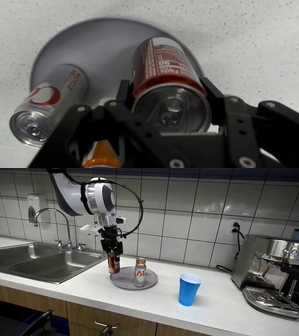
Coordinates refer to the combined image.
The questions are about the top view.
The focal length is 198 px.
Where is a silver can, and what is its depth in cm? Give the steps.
Pixel: (60, 92)
Opposite edges: (17, 139), (79, 69)
Apparent size = sqrt((79 - 17)**2 + (139 - 69)**2) = 94 px
Real size ~ 11.3 cm
Distance = focal length * real size / apparent size = 198 * 11.3 / 94 = 23.8 cm
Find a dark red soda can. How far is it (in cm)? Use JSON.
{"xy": [166, 59], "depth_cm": 16.0}
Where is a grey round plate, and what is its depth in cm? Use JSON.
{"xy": [98, 38], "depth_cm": 26.4}
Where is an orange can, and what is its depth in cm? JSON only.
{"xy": [102, 154], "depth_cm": 23.7}
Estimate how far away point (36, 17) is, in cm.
26.0
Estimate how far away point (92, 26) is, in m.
0.253
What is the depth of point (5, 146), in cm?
38.8
